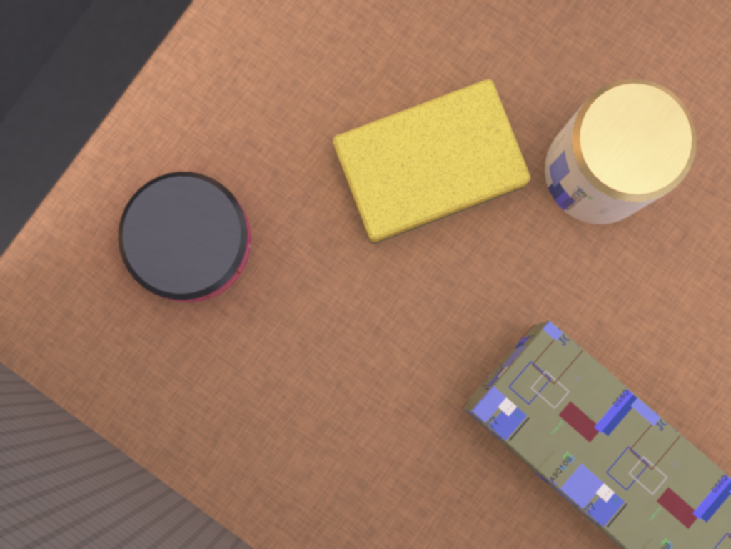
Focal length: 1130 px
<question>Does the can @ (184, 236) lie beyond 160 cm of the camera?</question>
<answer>No.</answer>
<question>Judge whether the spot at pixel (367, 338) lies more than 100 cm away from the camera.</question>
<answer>No.</answer>
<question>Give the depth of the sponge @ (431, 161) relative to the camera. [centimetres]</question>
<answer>75.1 cm.</answer>
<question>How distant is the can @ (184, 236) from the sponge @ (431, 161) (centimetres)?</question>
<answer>17.0 cm.</answer>
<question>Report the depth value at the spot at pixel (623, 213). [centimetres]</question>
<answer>72.0 cm.</answer>
